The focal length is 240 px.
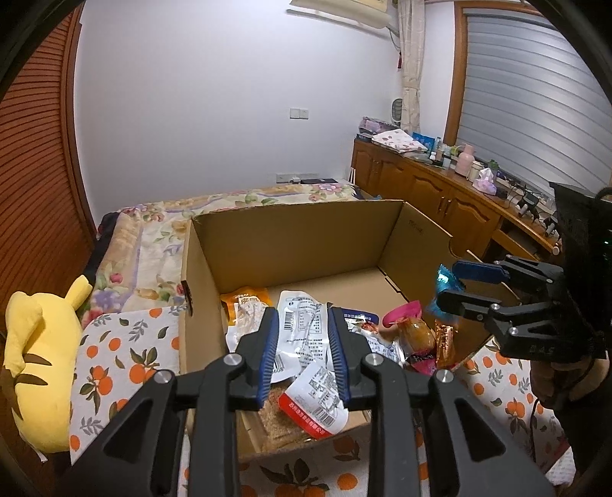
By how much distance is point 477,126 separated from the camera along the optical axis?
125.2 cm

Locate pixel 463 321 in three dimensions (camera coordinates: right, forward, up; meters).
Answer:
(0.200, 0.239, -0.085)

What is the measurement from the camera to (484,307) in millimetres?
131

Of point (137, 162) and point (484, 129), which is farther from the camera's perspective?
point (137, 162)

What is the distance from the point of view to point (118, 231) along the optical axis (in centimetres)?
70.1

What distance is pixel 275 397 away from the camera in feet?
0.60

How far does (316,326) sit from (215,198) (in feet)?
3.69

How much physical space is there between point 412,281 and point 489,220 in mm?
1145

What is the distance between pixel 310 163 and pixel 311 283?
6.387 feet

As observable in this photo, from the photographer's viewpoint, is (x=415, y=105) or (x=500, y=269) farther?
(x=415, y=105)

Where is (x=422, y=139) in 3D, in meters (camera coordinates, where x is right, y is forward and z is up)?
(0.990, 1.622, 0.958)

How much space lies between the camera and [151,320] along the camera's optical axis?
260 millimetres

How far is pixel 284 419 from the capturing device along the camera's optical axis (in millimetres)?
169

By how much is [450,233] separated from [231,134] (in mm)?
1776

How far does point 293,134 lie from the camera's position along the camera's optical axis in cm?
185.4

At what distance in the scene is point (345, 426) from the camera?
0.18 meters

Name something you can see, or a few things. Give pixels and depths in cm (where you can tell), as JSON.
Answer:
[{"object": "floral cover", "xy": [161, 229], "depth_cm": 91.4}, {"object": "wooden cabinet", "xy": [440, 190], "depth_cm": 133.0}, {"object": "yellow plush toy", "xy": [41, 344]}, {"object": "orange-print cloth", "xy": [118, 351], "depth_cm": 20.9}, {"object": "white barcode packet", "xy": [302, 332], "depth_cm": 25.9}, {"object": "open cardboard box", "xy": [291, 208], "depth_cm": 28.2}]

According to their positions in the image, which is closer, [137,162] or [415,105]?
[137,162]
